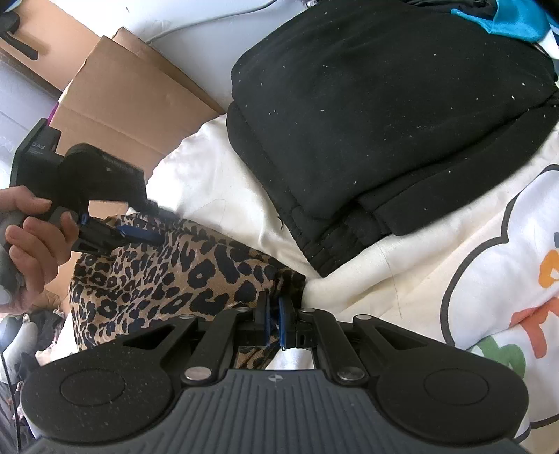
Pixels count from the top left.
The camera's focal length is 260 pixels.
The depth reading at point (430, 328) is 10 centimeters.
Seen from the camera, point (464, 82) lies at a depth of 11 centimeters.
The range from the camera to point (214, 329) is 8 centimeters.
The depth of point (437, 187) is 11 centimeters.
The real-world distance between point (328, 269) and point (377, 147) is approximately 7 centimeters.
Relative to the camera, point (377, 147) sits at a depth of 12 centimeters.
